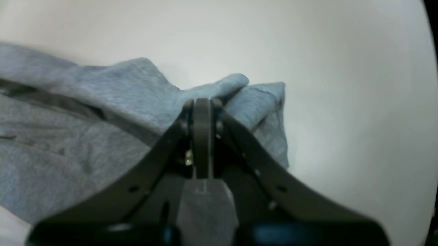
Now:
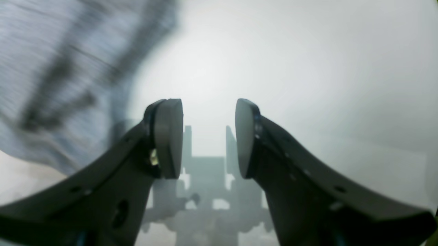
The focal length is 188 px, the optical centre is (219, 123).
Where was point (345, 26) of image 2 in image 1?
[341, 155]
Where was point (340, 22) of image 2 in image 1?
[338, 152]
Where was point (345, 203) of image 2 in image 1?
on the gripper
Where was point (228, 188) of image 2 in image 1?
out of view
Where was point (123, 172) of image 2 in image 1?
on the gripper
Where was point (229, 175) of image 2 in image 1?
out of view
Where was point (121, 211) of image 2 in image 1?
on the gripper
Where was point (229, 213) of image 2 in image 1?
out of view
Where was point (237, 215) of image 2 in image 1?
out of view
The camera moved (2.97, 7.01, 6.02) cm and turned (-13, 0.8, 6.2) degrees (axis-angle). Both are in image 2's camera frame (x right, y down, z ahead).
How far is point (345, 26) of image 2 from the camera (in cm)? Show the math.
Same point in image 1: (341, 155)
Lens distortion: small
Corrected for the turn = (341, 155) rotated by (13, -0.8, -6.2) degrees = (337, 99)
Disparity in y = 99 - 26 = 73 px
Pixels from centre = 99 - 123 = -24 px
Depth = (focal length * move down - pixels from centre * move ahead) / disparity = (188 * 7.01 - (-24) * 6.02) / 73 = (1317.88 - (-144.48)) / 73 = 1462.36 / 73 = 20.0 cm
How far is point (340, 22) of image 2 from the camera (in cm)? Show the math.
Same point in image 1: (338, 152)
Lens distortion: small
Corrected for the turn = (338, 152) rotated by (13, -0.8, -6.2) degrees = (334, 96)
Disparity in y = 96 - 22 = 74 px
Pixels from centre = 96 - 123 = -27 px
Depth = (focal length * move down - pixels from centre * move ahead) / disparity = (188 * 7.01 - (-27) * 6.02) / 74 = (1317.88 - (-162.54)) / 74 = 1480.42 / 74 = 20.0 cm
